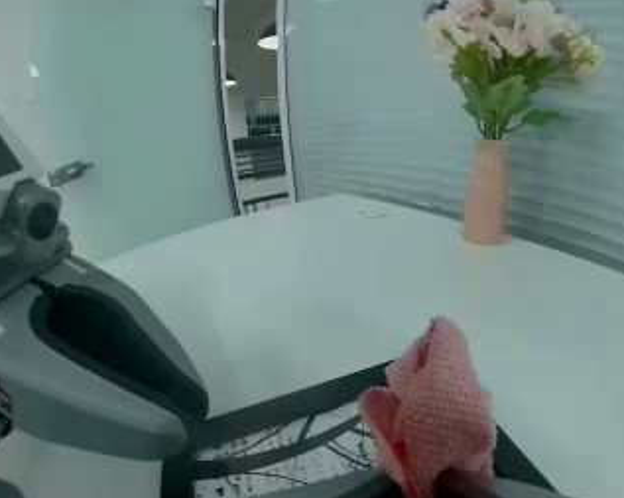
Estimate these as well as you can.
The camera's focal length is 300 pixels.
Let me know the depth of the bunched pink cloth @ (430, 418).
Depth: 3.2 inches.
Does the camera see the spot at pixel (195, 378) from a shorter distance than the spot at pixel (290, 138)? (yes/no)
yes
What distance separates the spot at pixel (270, 239) from the camera?
The depth is 17.3 inches.
